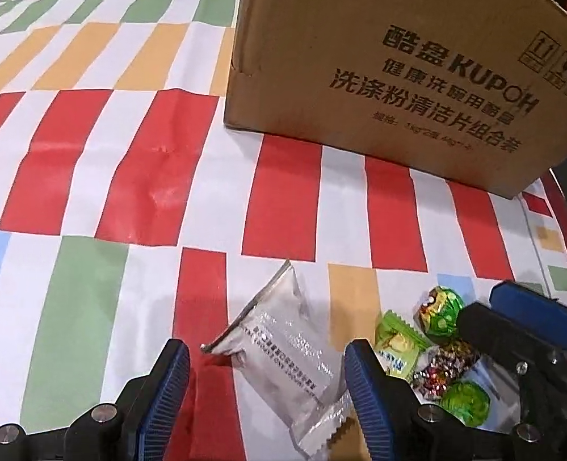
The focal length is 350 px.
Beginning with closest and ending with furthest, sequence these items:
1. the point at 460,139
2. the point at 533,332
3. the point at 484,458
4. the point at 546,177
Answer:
the point at 484,458, the point at 533,332, the point at 460,139, the point at 546,177

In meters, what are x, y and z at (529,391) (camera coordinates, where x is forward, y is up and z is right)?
(0.086, -0.051, 0.083)

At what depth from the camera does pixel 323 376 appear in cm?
12.1

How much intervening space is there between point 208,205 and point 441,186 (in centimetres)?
15.8

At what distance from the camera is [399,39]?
0.463 ft

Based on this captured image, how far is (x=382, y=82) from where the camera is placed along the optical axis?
0.166 meters

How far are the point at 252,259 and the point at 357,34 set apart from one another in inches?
4.68

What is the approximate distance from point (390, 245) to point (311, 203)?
0.050 metres

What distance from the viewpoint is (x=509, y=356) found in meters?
0.103

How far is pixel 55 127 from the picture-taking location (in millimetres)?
180

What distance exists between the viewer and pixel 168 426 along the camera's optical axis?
0.278 ft

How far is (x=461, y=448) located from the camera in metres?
0.059

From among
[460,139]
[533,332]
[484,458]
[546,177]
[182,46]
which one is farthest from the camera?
[546,177]

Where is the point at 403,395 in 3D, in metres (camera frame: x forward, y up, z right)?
(0.083, -0.044, 0.033)

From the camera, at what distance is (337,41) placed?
14.7 centimetres

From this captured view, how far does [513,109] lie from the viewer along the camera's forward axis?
163mm

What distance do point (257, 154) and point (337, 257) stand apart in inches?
2.95

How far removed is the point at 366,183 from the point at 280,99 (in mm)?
72

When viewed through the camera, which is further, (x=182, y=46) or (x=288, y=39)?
(x=182, y=46)

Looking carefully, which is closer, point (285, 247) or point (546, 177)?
point (285, 247)

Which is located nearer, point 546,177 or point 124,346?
point 124,346

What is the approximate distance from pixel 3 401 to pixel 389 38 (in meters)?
0.241

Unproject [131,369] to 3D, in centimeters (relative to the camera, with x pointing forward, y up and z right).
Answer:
(12.6, -5.7, -6.3)
